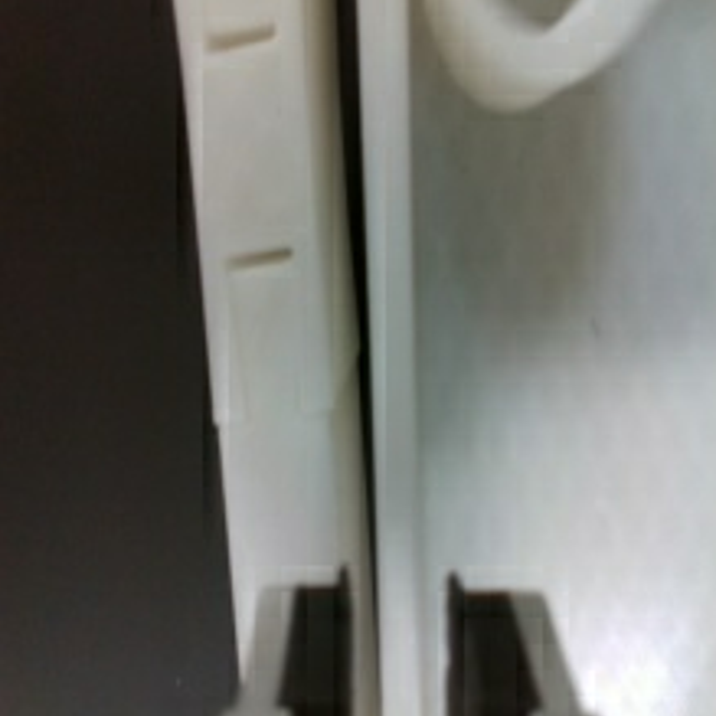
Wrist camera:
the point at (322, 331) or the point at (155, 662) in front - the point at (322, 331)
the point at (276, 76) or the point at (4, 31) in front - the point at (276, 76)
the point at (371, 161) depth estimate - 111 mm
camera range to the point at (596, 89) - 103 mm
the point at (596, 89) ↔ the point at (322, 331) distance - 62 mm
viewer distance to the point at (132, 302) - 121 mm
